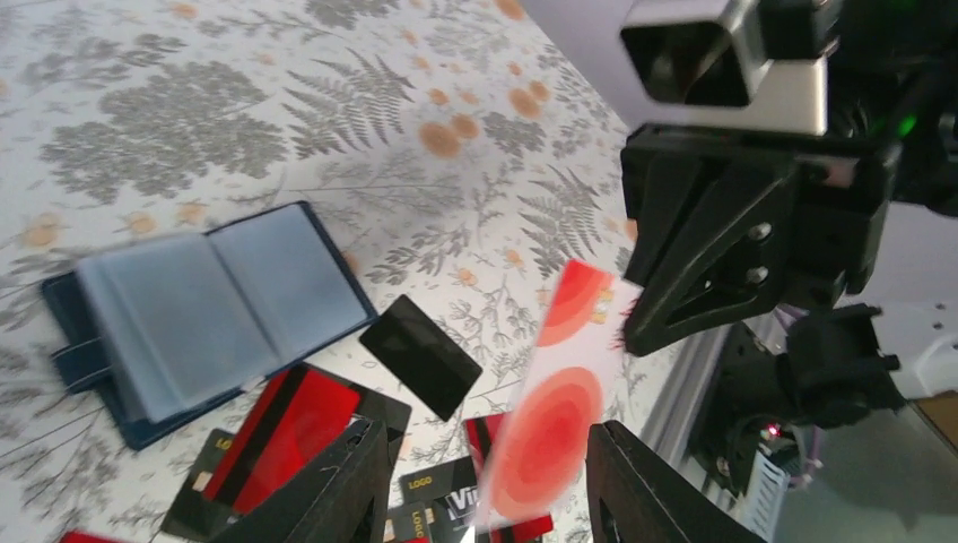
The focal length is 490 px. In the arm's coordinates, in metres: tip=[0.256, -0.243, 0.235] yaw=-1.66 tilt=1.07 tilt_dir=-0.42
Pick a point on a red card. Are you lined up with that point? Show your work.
Red card: pixel (304, 407)
Where the gripper would land, going straight down: (285, 521)
Offset right in the image ≈ -0.001 m
Offset up in the image ≈ 0.062 m
Image right, in the arm's axes = (cos(yaw), sin(yaw)) = (cos(-1.66), sin(-1.66)) = (-0.089, -0.996)
Image up, in the arm's axes = (-sin(yaw), cos(yaw)) = (0.996, -0.089)
Move = offset right · image right + offset up · image up = -0.001 · (-0.089, -0.996) + 0.062 · (0.996, -0.089) = (0.062, -0.005) m
Target = tip + move = (0.256, -0.243) + (0.062, -0.005) = (0.318, -0.248) m
Distance to move = √(0.062² + (-0.005)²) = 0.062 m
Lined up (within 0.02 m)? 0.062 ≥ 0.02, so no
